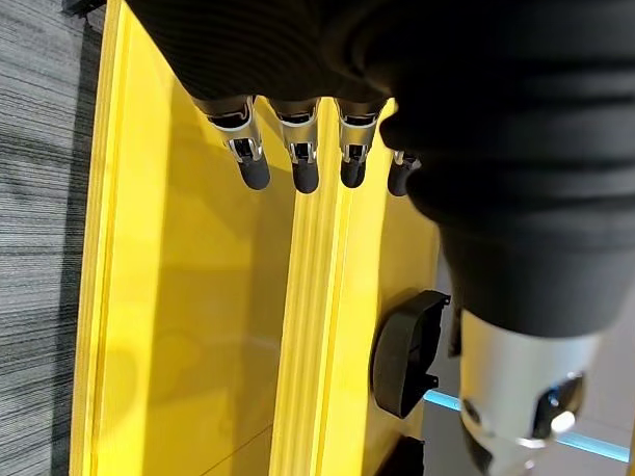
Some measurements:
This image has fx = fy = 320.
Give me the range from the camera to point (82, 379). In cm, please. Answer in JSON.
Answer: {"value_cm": 47.7}
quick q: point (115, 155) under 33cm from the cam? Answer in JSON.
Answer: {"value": false}
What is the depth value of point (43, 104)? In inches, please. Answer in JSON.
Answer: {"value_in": 23.0}
